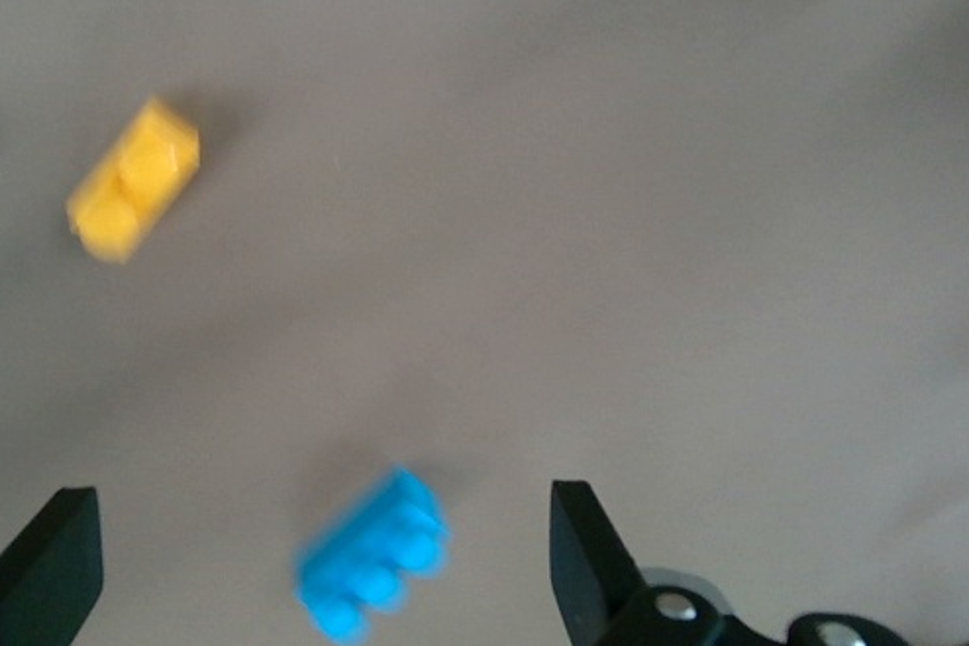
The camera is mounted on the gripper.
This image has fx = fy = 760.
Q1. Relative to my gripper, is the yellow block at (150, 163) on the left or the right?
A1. left

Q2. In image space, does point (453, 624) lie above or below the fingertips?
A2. below

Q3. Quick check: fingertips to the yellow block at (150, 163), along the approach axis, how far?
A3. 188 millimetres

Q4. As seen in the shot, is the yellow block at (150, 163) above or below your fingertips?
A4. above

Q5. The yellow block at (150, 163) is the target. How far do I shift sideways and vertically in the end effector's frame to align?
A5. left by 93 millimetres and up by 67 millimetres

